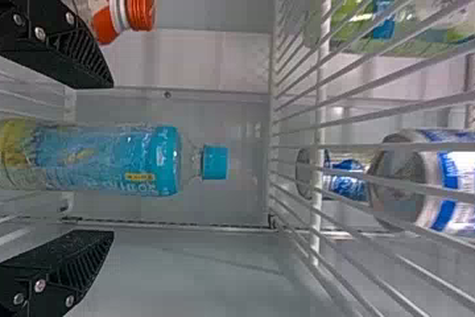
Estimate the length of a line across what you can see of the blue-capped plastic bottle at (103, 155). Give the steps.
Real size ≈ 5.3 cm
Endpoints: (102, 188), (105, 126)
Apparent size = √((105 - 102)² + (188 - 126)²) = 62 px
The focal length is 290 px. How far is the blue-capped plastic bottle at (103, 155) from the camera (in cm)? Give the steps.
Distance = focal length × real size / apparent size = 290 × 5.3 / 62 = 24.8 cm
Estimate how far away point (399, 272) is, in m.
0.27
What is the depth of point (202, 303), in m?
0.20
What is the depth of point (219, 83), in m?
0.40
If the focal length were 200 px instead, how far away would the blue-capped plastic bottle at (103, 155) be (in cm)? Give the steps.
Distance = focal length × real size / apparent size = 200 × 5.3 / 62 = 17.1 cm
